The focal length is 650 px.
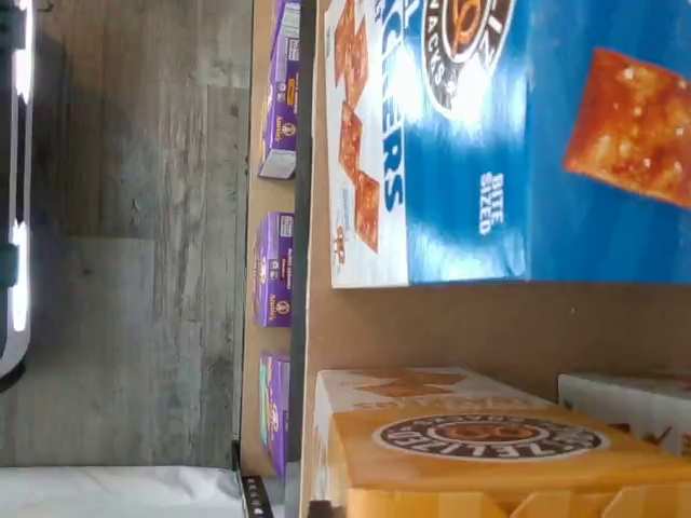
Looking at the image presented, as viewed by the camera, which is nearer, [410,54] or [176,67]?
[410,54]

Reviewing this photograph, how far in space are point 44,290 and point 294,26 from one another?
1.739 feet

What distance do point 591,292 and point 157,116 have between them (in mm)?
834

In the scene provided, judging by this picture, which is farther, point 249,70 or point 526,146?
point 249,70

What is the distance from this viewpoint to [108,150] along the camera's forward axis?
3.298 feet

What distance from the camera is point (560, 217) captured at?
12.4 cm

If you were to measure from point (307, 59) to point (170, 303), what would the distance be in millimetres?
712

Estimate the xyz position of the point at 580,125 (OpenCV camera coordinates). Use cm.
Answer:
(4.3, -2.8, 12.4)

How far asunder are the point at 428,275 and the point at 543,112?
6.7 cm

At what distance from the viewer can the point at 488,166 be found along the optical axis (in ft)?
0.47

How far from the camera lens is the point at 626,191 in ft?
0.41

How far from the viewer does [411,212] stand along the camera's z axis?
0.644 ft

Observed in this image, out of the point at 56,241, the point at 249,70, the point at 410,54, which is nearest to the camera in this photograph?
the point at 410,54

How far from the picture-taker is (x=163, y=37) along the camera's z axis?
3.385 feet

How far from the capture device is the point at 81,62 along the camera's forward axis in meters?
1.00

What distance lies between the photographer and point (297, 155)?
39.5 cm

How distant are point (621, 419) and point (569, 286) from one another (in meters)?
0.09

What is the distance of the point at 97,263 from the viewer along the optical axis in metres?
0.99

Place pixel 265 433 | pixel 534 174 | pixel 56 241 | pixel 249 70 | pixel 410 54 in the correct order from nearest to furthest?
1. pixel 534 174
2. pixel 410 54
3. pixel 265 433
4. pixel 56 241
5. pixel 249 70

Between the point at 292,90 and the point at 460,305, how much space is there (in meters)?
0.52

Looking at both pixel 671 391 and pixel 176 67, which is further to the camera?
pixel 176 67

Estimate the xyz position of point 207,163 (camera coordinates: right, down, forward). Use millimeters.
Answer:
(-234, -170, 1036)

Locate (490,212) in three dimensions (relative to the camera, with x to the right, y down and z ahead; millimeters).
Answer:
(30, -13, 142)
